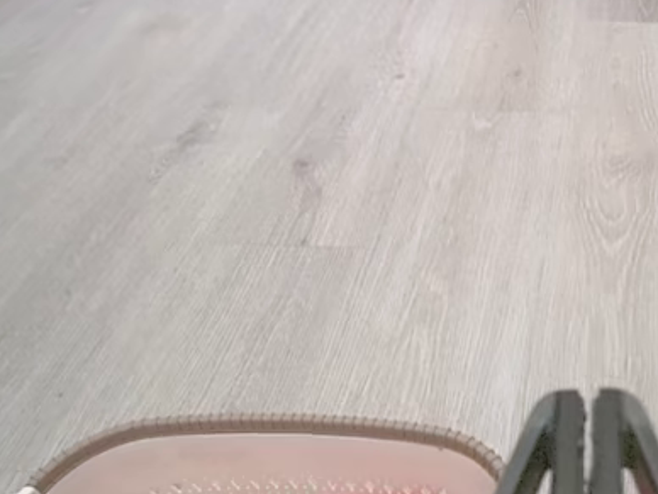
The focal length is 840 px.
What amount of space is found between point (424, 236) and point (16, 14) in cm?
96.8

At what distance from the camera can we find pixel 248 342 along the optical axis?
842 mm

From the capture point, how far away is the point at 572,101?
109.3 cm

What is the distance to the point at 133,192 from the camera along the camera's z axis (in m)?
1.091

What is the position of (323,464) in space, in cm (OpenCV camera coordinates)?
(-0.2, 13.7, 55.0)

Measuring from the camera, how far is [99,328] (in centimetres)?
90.0

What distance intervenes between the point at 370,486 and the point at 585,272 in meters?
0.380

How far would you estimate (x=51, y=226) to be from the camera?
106.1 cm

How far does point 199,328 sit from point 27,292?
20.3 centimetres

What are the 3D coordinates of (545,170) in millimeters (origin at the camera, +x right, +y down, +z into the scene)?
(252, -92, 977)

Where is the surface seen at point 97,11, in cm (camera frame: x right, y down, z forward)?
(-36.0, -38.7, 155.7)

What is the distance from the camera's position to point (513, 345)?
0.762 m

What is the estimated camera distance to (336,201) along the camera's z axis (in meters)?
1.000

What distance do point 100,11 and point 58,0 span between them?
0.104 meters

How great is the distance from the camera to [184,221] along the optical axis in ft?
3.344

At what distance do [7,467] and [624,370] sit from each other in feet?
1.702

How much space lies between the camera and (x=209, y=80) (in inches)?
50.89

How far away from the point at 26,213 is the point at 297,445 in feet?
2.124
